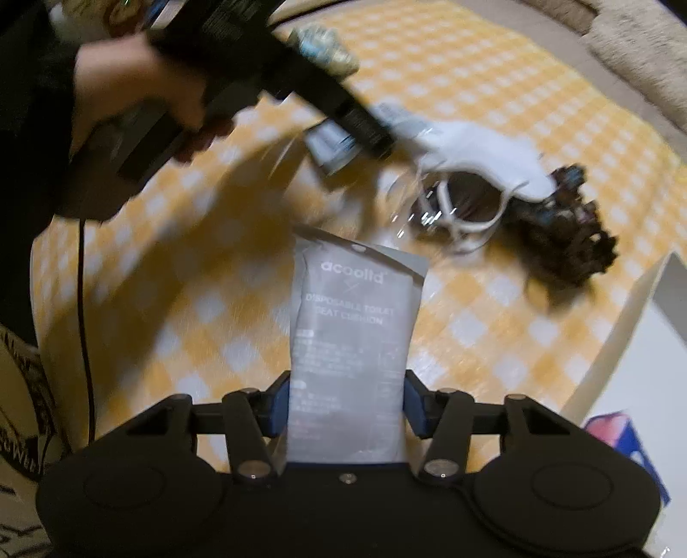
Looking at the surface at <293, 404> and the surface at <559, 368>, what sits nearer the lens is the surface at <293, 404>.
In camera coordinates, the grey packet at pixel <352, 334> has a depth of 11.5 cm.
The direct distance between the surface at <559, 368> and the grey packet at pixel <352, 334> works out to 15.0 cm.
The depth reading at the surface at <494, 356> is 18.1 cm.
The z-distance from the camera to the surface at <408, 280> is 12.0 cm.
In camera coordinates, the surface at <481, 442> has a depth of 16.2 cm.
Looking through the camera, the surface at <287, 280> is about 20.4 cm away.
